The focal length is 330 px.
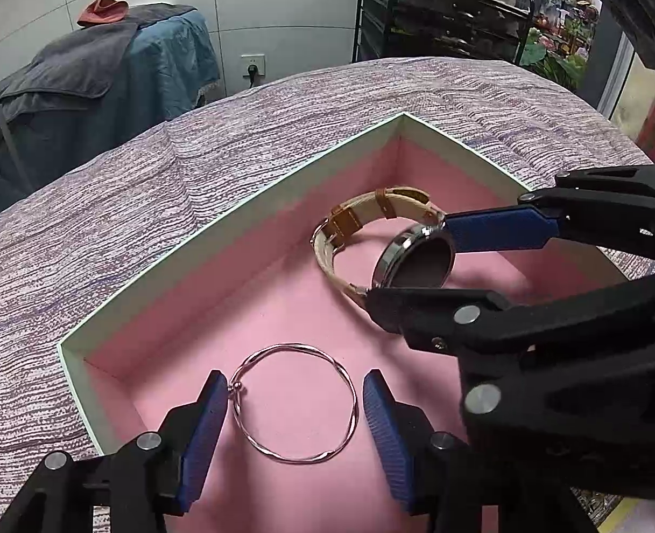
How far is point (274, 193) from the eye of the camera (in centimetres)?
13.4

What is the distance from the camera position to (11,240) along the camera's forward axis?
0.180 meters

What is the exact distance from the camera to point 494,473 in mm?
59

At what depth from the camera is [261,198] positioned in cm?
13.0

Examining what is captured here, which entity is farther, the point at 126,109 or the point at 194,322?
the point at 126,109

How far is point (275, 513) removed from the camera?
0.336ft

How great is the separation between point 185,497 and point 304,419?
0.237ft

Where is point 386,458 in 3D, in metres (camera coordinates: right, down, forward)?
(0.019, 0.056, 0.085)

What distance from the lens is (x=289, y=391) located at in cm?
13.2

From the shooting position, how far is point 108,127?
1.746 ft

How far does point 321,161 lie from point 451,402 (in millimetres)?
121

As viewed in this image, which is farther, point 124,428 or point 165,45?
point 165,45

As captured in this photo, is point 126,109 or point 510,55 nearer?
point 126,109

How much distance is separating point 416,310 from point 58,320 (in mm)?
189

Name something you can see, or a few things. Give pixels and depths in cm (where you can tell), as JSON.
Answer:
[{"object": "thin silver bangle", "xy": [295, 407]}, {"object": "purple-and-white woven cloth", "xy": [26, 267], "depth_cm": 16.4}, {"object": "shallow box", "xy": [236, 224], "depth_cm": 12.8}]

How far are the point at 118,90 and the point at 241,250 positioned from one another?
24.50 inches

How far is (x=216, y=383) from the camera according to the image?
0.104 metres

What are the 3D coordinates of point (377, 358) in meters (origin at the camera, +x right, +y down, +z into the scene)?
(0.023, 0.040, 0.141)
